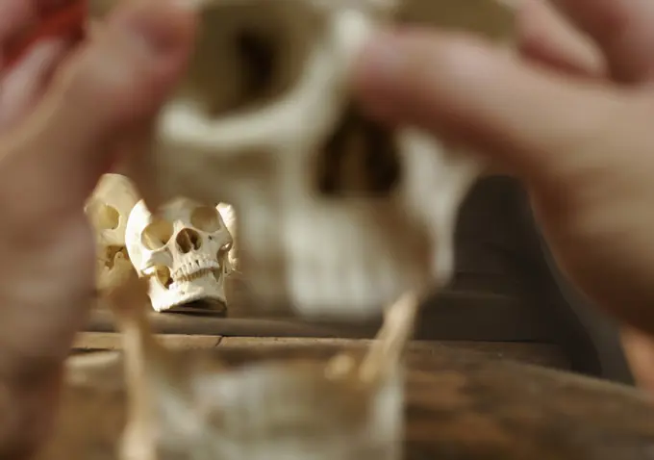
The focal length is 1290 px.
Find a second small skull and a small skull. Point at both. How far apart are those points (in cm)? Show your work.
Second small skull: pixel (180, 252), depth ≈ 167.9 cm
Small skull: pixel (112, 226), depth ≈ 176.2 cm
Offset across the image ≈ 10.8 cm
Depth offset = 176.2 − 167.9 = 8.3 cm
Straight-line distance = √(offset across the image² + depth offset²) = √(10.8² + 8.3²) = 13.6 cm
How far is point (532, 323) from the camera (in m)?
2.010
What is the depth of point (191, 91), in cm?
98.9
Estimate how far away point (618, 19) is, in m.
1.020
